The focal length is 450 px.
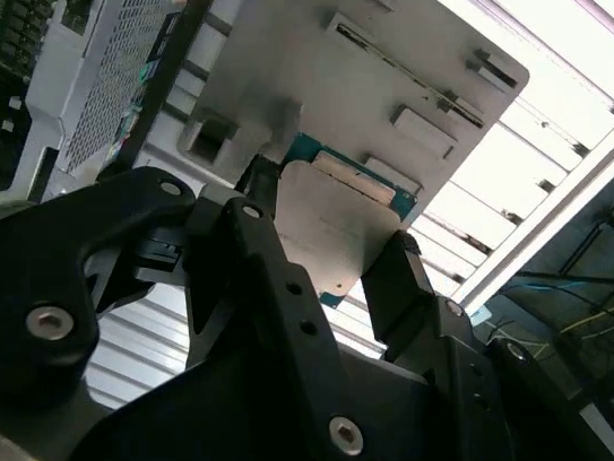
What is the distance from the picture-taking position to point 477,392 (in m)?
0.087

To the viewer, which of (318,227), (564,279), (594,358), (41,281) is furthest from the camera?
(594,358)

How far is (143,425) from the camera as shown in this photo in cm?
6.1

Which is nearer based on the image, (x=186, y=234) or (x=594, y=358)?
(x=186, y=234)

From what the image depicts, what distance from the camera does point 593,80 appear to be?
1.195ft

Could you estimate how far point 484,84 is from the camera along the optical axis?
0.357m

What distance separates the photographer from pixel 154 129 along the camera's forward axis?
0.381 meters

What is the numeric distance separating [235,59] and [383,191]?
24.7 centimetres

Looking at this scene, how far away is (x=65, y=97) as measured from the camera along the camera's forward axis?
201mm

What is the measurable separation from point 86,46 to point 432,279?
368 mm

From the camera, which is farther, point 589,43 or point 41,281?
point 589,43

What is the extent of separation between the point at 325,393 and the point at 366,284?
0.300 ft

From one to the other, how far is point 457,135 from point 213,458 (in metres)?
0.362

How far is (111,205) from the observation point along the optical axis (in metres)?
0.093

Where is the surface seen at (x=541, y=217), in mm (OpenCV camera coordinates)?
(219, -12, 420)

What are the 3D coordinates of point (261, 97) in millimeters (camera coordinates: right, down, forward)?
(-37, -107, 363)

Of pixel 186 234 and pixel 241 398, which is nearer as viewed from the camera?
pixel 241 398

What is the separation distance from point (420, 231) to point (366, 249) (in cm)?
28.8

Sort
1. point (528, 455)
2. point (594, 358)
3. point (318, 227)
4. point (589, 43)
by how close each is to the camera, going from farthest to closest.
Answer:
point (594, 358) → point (589, 43) → point (318, 227) → point (528, 455)

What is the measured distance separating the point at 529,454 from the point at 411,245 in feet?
0.230

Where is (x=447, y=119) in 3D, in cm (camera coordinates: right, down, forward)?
(11.5, -9.1, 36.9)

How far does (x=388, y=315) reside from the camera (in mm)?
138

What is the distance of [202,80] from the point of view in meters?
0.362
